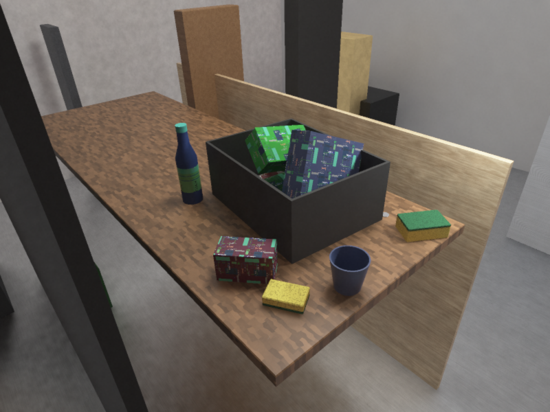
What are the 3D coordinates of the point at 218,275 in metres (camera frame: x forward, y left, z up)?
(0.838, 0.121, -0.150)

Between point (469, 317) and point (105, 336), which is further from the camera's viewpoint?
point (469, 317)

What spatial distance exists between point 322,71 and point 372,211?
1681mm

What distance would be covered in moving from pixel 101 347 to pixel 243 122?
1.625 metres

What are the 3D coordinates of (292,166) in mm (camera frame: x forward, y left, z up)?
(901, -41, 92)

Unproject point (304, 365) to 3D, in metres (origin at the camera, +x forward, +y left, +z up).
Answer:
(1.675, -0.126, -0.692)

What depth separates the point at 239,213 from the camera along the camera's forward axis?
1045mm

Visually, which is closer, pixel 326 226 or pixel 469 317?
pixel 326 226

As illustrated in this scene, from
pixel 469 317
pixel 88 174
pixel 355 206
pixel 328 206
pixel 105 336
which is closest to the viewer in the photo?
pixel 105 336

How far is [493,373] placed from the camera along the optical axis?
5.301 feet

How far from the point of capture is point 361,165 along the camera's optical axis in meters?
1.018

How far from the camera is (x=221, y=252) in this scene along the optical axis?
0.816 metres

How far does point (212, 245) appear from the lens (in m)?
0.956

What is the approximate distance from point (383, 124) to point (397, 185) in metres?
0.212

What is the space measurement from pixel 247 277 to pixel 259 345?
0.167m

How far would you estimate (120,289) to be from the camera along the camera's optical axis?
210.4 centimetres

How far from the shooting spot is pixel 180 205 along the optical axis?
1.119 metres

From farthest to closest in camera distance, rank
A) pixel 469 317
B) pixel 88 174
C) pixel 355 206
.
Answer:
pixel 469 317, pixel 88 174, pixel 355 206

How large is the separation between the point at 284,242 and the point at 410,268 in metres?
0.288

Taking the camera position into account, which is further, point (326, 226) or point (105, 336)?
point (326, 226)

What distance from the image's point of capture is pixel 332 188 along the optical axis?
0.855 m

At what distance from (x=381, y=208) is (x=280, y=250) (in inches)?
11.70

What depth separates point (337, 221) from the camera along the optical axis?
3.015 ft
